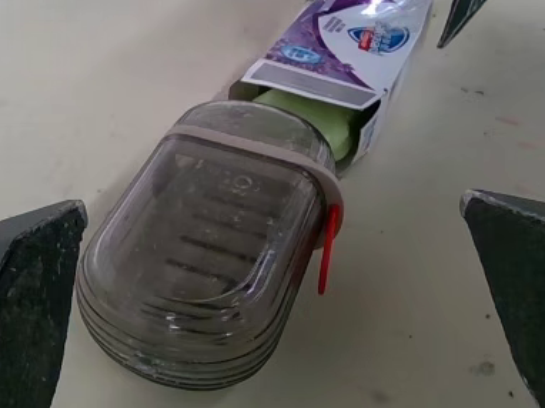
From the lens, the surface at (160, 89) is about 30.4 centimetres away.
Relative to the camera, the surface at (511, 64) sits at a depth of 34.4 centimetres.
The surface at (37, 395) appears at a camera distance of 7.6 centimetres.
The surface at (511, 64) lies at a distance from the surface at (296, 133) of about 19.9 centimetres.
